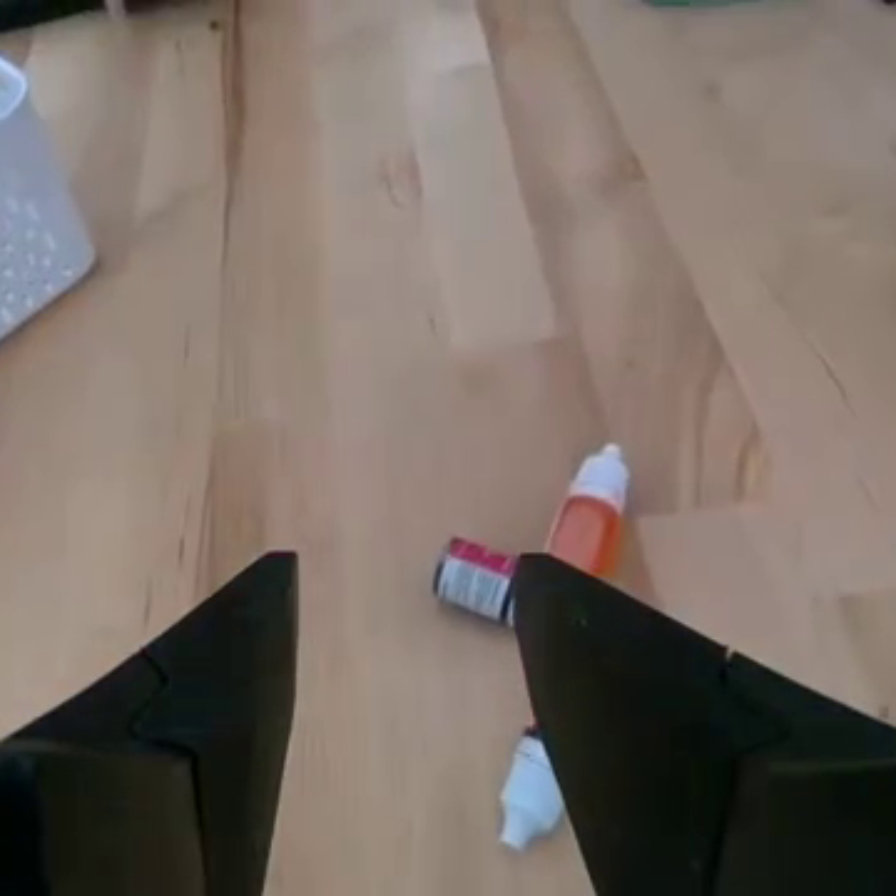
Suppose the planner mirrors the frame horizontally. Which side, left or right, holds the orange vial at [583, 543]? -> left
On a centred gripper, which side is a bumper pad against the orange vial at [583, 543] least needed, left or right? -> left
